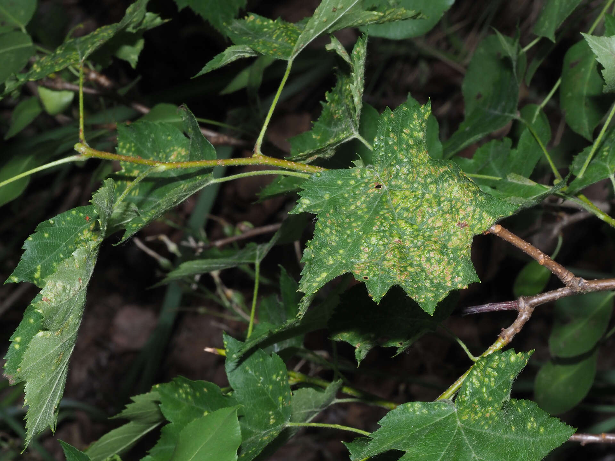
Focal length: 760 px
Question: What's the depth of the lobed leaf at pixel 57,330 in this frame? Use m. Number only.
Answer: 0.261

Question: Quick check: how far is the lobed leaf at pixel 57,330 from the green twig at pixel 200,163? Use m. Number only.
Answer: 0.080

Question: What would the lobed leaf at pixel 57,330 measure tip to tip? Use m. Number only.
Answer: 0.095

